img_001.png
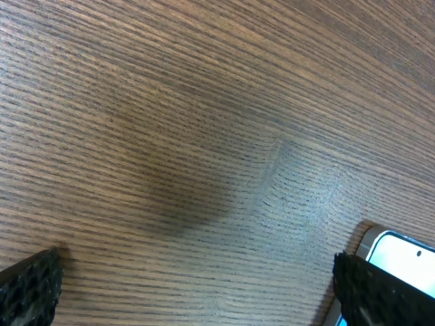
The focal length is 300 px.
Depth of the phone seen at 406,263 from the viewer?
That's 16.0 cm.

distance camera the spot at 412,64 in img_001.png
The spot at 412,64 in img_001.png sits about 14.7 cm away.

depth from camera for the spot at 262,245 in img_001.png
Close to 13.0 cm.

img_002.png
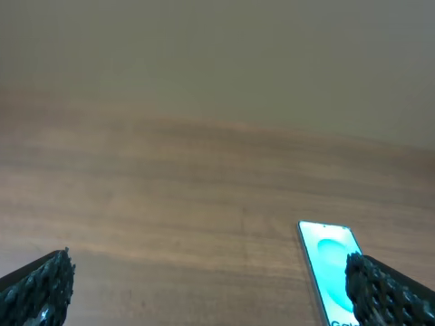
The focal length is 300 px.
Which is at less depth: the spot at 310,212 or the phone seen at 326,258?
It's the phone seen at 326,258.

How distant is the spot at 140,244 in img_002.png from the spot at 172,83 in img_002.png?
It comes to 37.0 cm.

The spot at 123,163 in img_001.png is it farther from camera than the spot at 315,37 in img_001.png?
No

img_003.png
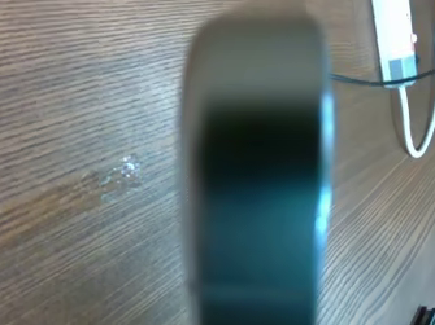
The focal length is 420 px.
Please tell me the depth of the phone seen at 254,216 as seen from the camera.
The camera is 4.6 cm from the phone seen at 254,216.

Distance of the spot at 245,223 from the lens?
It's 4.6 cm away.

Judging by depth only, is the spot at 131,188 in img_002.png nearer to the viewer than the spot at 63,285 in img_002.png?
No

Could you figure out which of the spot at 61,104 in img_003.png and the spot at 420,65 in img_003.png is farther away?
The spot at 420,65 in img_003.png is deeper.

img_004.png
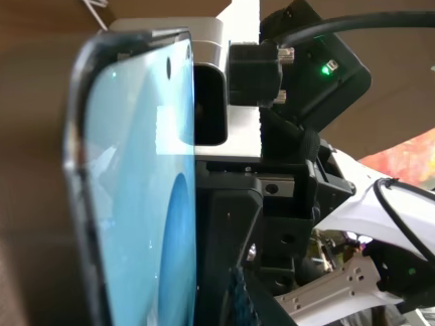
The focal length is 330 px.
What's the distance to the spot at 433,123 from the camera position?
Close to 87.9 cm.

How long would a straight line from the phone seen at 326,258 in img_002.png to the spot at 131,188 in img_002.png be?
Just about 24.2 cm.

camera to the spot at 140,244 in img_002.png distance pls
That's 29.6 cm.

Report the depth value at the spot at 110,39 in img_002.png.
53.1 cm, roughly.

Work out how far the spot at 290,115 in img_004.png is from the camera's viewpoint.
About 20.1 cm.

